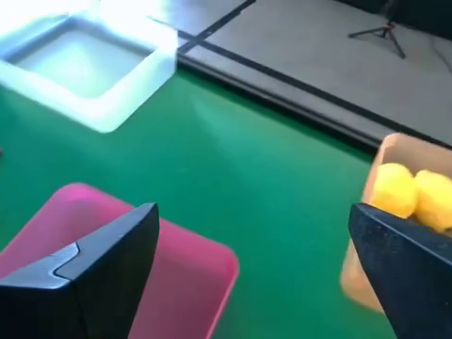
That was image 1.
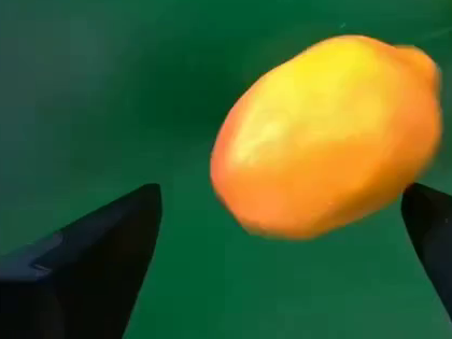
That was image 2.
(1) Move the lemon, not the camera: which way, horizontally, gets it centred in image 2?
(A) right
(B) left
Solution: B
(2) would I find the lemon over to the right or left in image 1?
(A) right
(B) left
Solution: A
